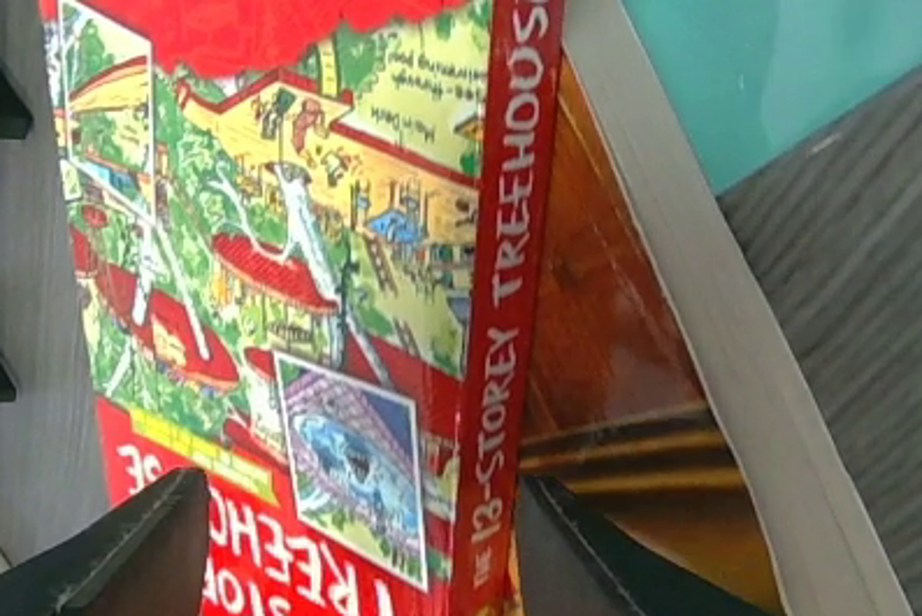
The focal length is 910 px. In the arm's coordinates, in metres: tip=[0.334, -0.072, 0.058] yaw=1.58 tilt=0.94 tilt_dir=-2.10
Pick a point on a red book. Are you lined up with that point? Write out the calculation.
Red book: at (303, 19)
Spot straight below the gripper: (409, 467)
Offset right in the image ≈ -0.022 m
Offset up in the image ≈ 0.070 m
Image right, in the arm's axes = (cos(yaw), sin(yaw)) = (cos(1.58), sin(1.58)) = (-0.009, 1.000)
Image up, in the arm's axes = (-sin(yaw), cos(yaw)) = (-1.000, -0.009)
Move = offset right * image right + offset up * image up = -0.022 * (-0.009, 1.000) + 0.070 * (-1.000, -0.009) = (-0.070, -0.023) m
New position = tip + move = (0.334, -0.072) + (-0.070, -0.023) = (0.264, -0.095) m
Distance to move = sqrt((-0.070)^2 + (-0.023)^2) = 0.074 m
Lined up (within 0.02 m)? 0.074 >= 0.02, so no
